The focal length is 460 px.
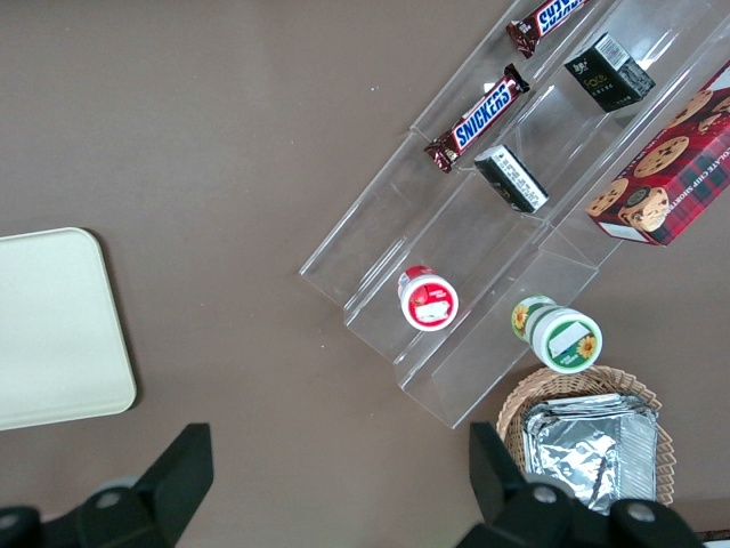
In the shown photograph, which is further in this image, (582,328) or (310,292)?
(310,292)

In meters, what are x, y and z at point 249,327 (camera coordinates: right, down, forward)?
(-0.169, 0.078, 0.622)

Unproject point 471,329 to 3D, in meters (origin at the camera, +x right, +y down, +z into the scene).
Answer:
(0.122, 0.072, 0.553)

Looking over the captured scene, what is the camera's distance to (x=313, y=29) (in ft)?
1.817

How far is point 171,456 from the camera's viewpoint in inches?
4.71

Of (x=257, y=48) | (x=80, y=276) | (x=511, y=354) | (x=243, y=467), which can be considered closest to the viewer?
(x=511, y=354)

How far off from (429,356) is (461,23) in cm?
40.9

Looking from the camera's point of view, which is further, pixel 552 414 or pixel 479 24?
pixel 552 414

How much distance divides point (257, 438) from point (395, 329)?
0.257 m

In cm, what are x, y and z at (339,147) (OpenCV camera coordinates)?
(-4.2, -15.8, 58.3)

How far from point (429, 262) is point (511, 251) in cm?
10.9

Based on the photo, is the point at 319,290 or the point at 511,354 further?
the point at 319,290

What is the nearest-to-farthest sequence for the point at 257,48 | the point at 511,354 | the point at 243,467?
the point at 511,354, the point at 257,48, the point at 243,467

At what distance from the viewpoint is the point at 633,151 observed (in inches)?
17.43

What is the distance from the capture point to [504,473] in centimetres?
11.0

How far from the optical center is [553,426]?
0.608m

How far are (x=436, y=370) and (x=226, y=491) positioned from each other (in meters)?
0.356

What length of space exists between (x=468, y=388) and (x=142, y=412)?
0.454 meters

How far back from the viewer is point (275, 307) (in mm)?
617

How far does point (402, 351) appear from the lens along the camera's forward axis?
60.9cm

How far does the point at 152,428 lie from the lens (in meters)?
0.645

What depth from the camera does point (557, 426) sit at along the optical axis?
0.609 metres

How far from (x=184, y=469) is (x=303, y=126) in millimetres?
513
